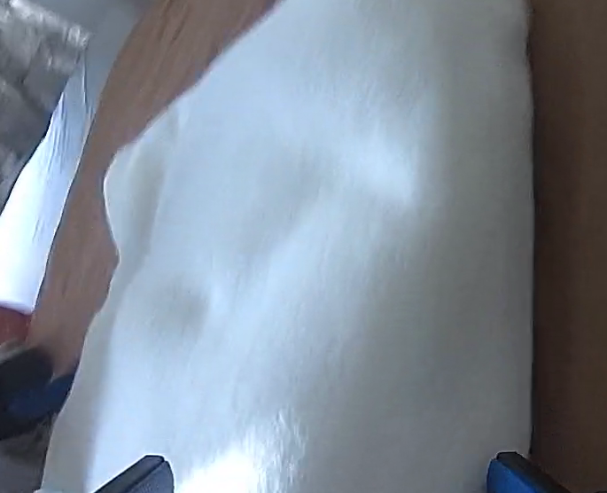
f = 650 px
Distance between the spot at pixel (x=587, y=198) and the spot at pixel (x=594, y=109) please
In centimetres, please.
3.2 cm

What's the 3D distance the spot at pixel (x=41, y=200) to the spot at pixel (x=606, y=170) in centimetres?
116.0 cm

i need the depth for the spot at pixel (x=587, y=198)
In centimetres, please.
20.0 cm

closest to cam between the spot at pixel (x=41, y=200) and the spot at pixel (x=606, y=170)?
the spot at pixel (x=606, y=170)

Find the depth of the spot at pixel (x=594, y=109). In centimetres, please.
20.7 cm

